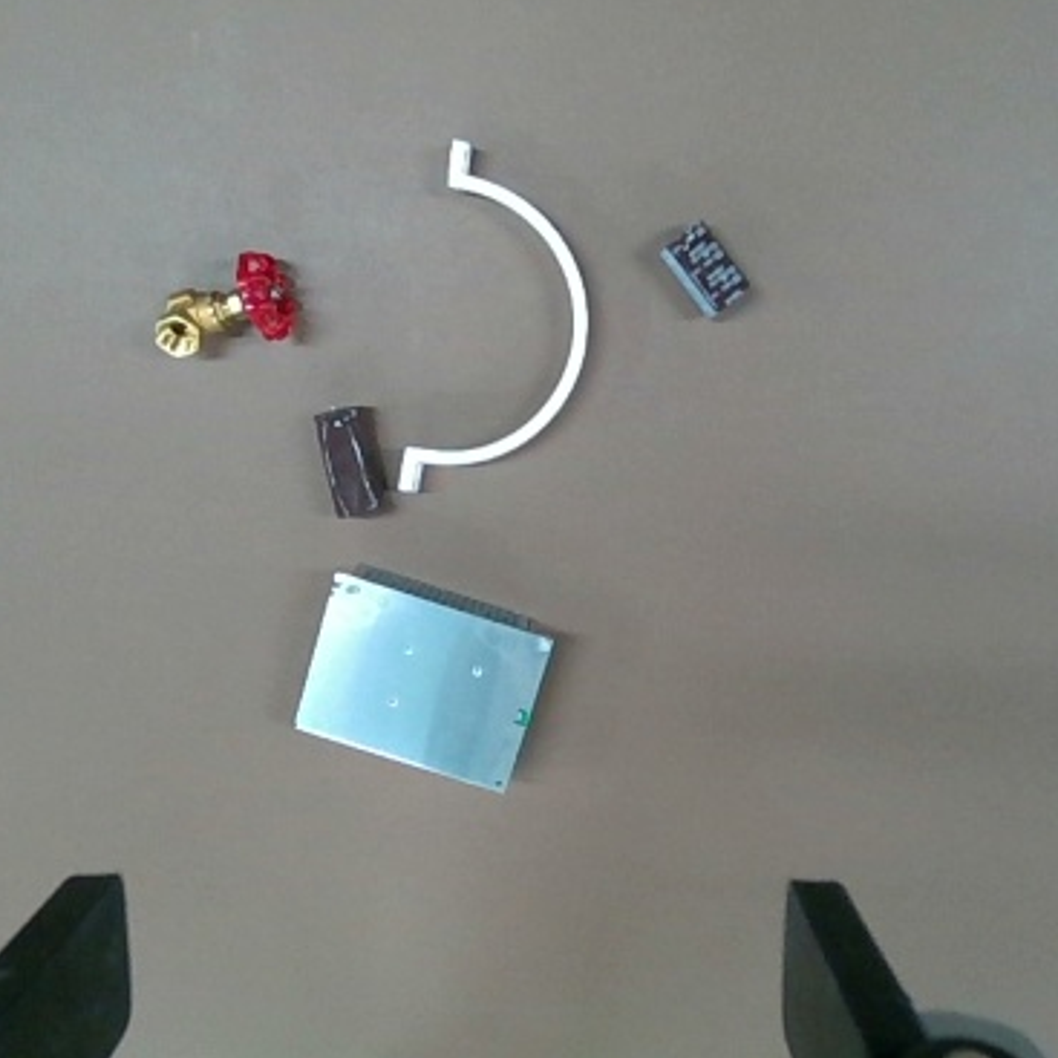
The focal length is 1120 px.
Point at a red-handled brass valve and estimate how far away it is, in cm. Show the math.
Position in the image: (263, 304)
Opposite edges: (166, 314), (293, 290)
Span in the image = sqrt((293 - 166)**2 + (314 - 290)**2) = 129 px
Real span ~ 7.3 cm
Depth = focal length * real span / span in the image = 1120 * 7.3 / 129 = 63.4 cm
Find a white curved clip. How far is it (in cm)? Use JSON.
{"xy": [462, 177], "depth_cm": 61.9}
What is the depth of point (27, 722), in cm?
70.4
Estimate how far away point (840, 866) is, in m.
0.69
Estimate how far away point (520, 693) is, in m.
0.64
